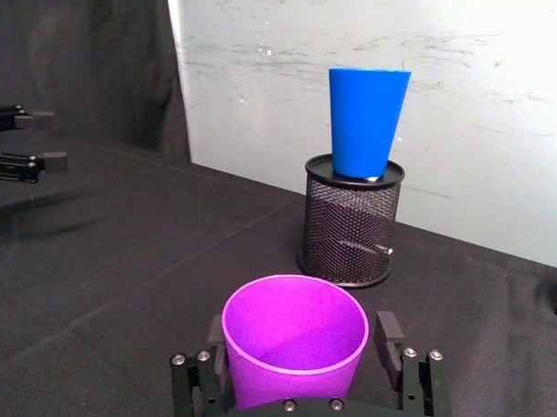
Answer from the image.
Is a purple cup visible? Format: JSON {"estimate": true}
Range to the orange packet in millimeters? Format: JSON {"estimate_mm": null}
